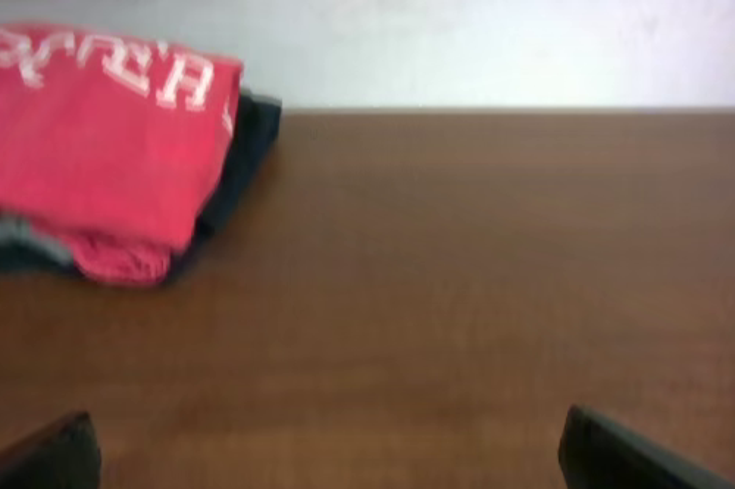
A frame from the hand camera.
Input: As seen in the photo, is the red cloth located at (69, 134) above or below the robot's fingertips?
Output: Above
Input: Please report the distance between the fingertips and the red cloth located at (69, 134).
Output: Roughly 29.7cm
